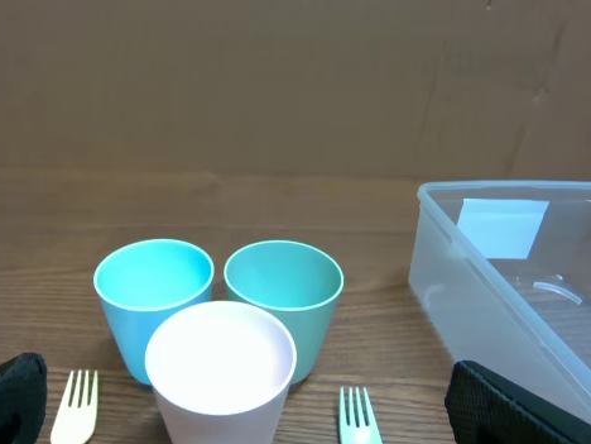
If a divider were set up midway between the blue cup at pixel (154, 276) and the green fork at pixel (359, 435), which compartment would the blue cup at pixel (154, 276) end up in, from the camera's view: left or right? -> Left.
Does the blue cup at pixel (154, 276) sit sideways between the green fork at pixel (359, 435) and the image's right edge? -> No.
